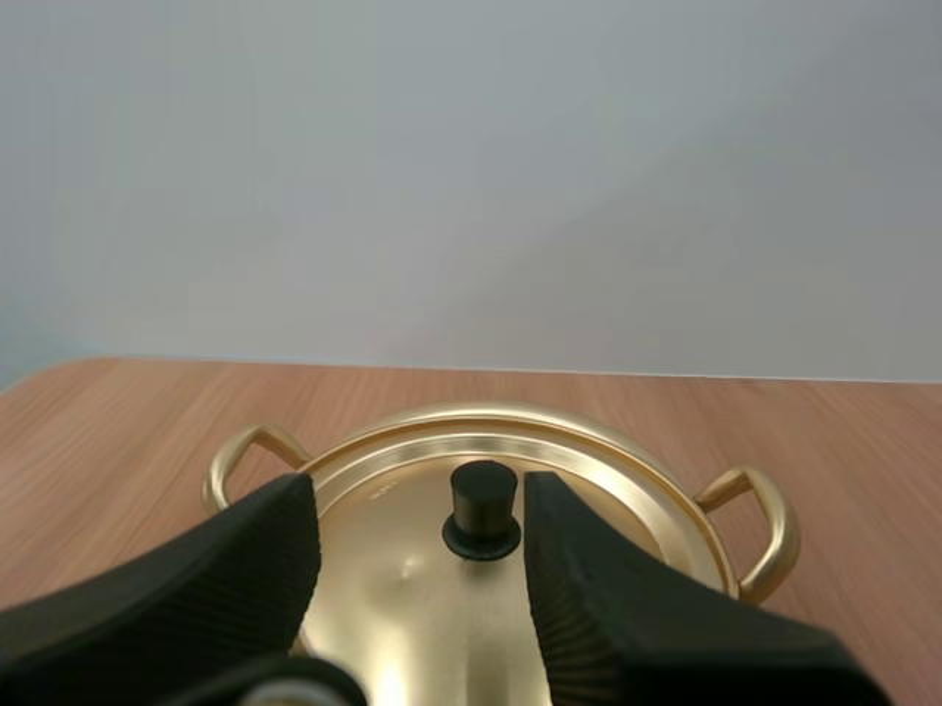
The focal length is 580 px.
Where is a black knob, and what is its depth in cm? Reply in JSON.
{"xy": [482, 530], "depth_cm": 19.7}
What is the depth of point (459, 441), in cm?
27.0
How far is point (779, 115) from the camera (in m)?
0.348
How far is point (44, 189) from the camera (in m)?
0.381
